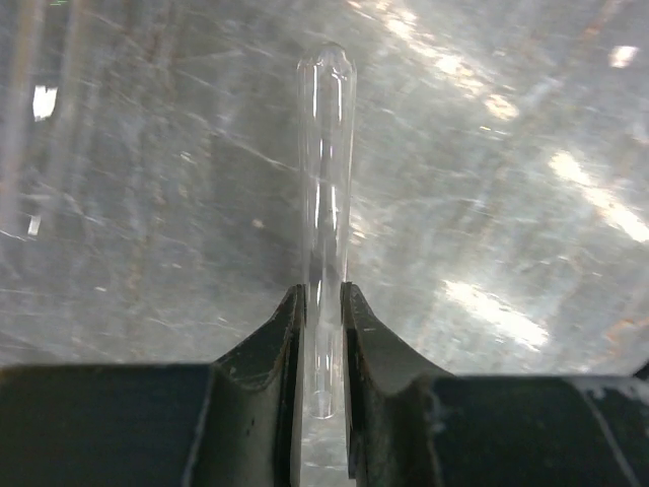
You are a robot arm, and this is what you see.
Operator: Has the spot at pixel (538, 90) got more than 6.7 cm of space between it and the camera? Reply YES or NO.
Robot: YES.
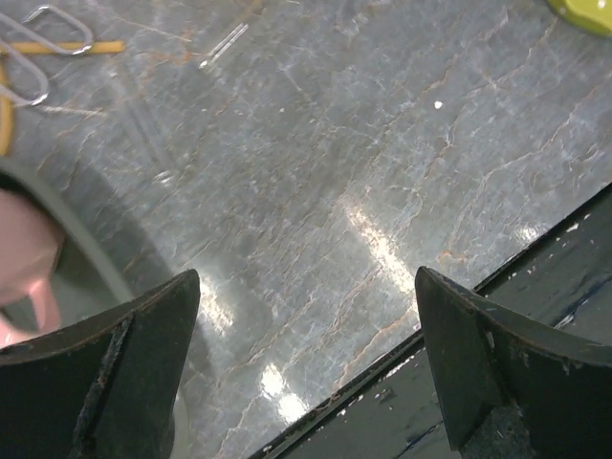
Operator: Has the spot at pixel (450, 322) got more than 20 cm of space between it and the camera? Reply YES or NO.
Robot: NO.
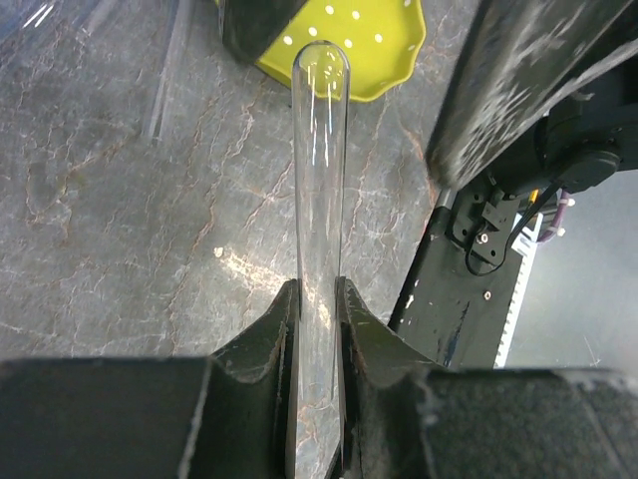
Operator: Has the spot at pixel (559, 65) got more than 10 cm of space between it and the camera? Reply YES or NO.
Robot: NO.
